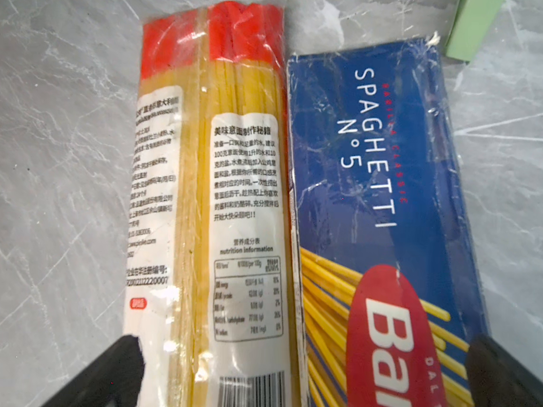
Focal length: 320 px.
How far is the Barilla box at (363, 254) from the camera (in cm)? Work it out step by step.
Actual size ~ 6.7 cm
Opposite edges: (299, 257), (472, 249)
Size in the image = sqrt((472 - 299)**2 + (257 - 249)**2) = 173 px
Distance from the camera = focal length * actual size / size in the image = 320 * 6.7 / 173 = 12.4 cm
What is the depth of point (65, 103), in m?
0.206
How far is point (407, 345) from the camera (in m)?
0.110
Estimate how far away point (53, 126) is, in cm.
20.3
